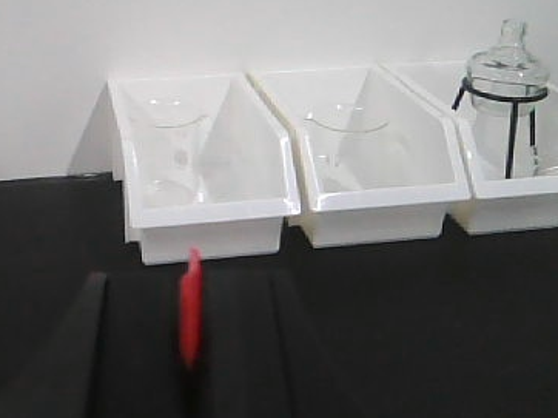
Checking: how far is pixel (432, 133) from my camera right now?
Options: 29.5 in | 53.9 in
29.5 in
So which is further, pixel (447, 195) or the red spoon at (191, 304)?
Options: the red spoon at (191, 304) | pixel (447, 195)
pixel (447, 195)
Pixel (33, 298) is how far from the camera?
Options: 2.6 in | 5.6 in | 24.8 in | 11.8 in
24.8 in
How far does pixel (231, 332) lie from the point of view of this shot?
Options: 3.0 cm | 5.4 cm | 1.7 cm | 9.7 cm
9.7 cm
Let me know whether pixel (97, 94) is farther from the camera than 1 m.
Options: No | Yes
No
